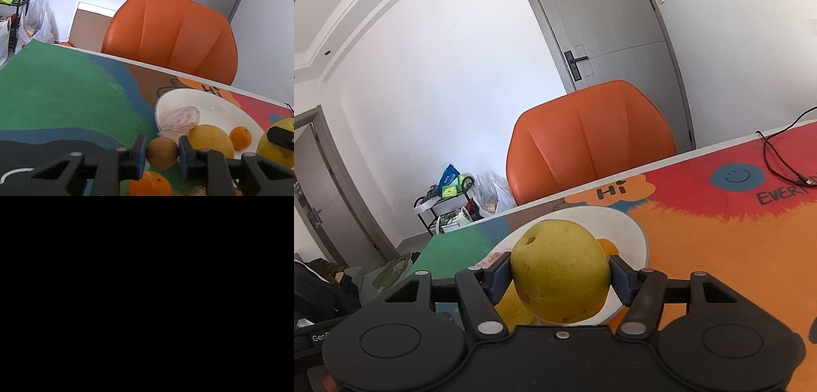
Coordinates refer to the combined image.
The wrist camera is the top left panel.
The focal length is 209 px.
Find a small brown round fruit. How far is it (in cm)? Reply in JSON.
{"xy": [162, 152], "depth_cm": 12.5}
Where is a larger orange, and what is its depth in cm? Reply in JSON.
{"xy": [151, 186], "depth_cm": 17.7}
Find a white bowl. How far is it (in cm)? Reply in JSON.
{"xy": [222, 104], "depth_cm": 36.7}
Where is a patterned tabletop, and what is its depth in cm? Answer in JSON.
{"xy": [54, 95], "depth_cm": 27.6}
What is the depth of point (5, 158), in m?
0.164
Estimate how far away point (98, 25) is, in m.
1.618
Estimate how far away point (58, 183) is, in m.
0.065
